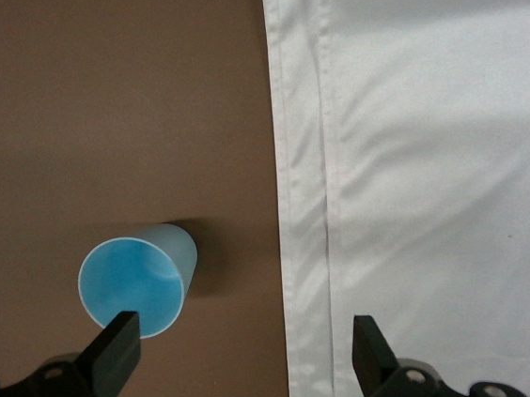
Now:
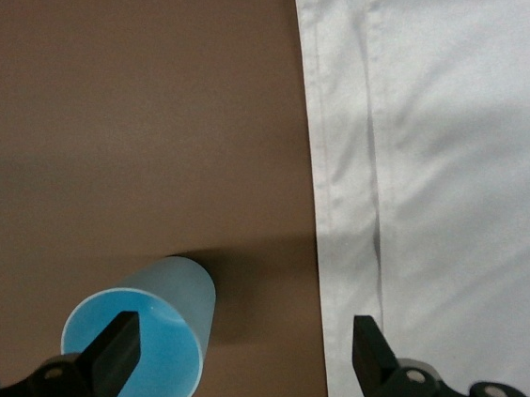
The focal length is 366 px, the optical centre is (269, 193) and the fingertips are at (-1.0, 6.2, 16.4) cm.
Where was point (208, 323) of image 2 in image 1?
[190, 271]
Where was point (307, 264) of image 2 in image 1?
[271, 231]
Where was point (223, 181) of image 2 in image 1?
[205, 164]
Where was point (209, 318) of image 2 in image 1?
[191, 269]
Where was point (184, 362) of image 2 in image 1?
[171, 299]
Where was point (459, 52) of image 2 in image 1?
[389, 68]
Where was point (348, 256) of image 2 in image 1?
[303, 226]
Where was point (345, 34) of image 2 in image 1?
[303, 51]
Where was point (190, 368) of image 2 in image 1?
[175, 303]
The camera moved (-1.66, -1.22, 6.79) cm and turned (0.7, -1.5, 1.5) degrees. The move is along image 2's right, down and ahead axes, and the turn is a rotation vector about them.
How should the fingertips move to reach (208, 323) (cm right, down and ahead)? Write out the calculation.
Match in image 1: (190, 271)
Lens distortion: small
With the camera's turn undone = (190, 271) rotated by (-0.7, 1.5, -1.5) degrees = (202, 277)
Parallax in y = 277 - 323 = -46 px
Pixels from centre = 277 - 193 = 84 px
Depth = (focal length * move down - pixels from centre * move ahead) / parallax = (366 * (-1.22) - 84 * 6.79) / (-46) = (-446.52 - 570.36) / (-46) = -1016.88 / (-46) = 22.1 cm
Right of the camera = (x - centre x) * depth / focal length = (208 - 269) * 22.1 / 366 = -3.7 cm
Down from the camera = (y - centre y) * depth / focal length = (323 - 193) * 22.1 / 366 = 7.8 cm
Offset = (right, down, depth) - fingertips = (-3.7, 7.8, 22.1) - (-1.0, 6.2, 16.4) = (-2.7, 1.6, 5.7) cm
Would closing now pinch that exact spot? no
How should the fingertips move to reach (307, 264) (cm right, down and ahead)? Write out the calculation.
Match in image 1: (271, 231)
Lens distortion: small
With the camera's turn undone = (271, 231) rotated by (-0.7, 1.5, -1.5) degrees = (282, 235)
Parallax in y = 235 - 264 = -29 px
Pixels from centre = 235 - 193 = 42 px
Depth = (focal length * move down - pixels from centre * move ahead) / parallax = (366 * (-1.22) - 42 * 6.79) / (-29) = (-446.52 - 285.18) / (-29) = -731.7 / (-29) = 25.2 cm
Right of the camera = (x - centre x) * depth / focal length = (307 - 269) * 25.2 / 366 = 2.6 cm
Down from the camera = (y - centre y) * depth / focal length = (264 - 193) * 25.2 / 366 = 4.9 cm
Offset = (right, down, depth) - fingertips = (2.6, 4.9, 25.2) - (-1.0, 6.2, 16.4) = (3.6, -1.3, 8.8) cm
Would closing now pinch that exact spot? no
